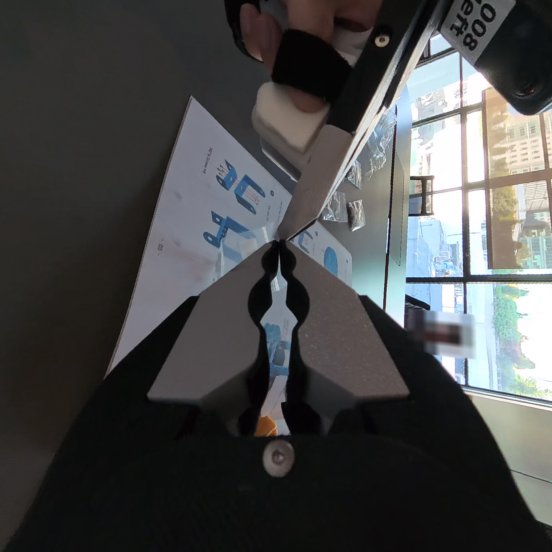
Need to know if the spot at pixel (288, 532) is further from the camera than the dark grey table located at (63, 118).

No

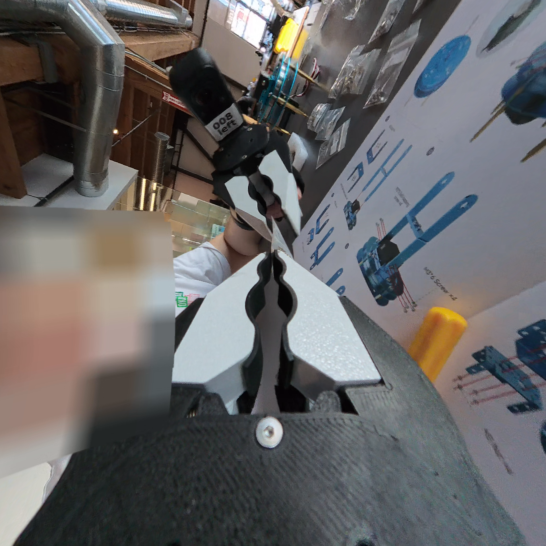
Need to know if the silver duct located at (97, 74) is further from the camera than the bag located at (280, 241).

Yes

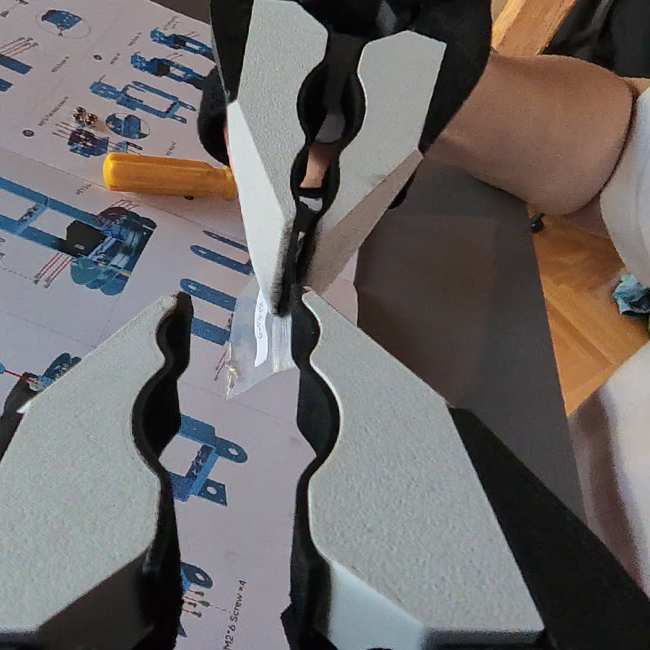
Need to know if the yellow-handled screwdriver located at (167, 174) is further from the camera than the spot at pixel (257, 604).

Yes

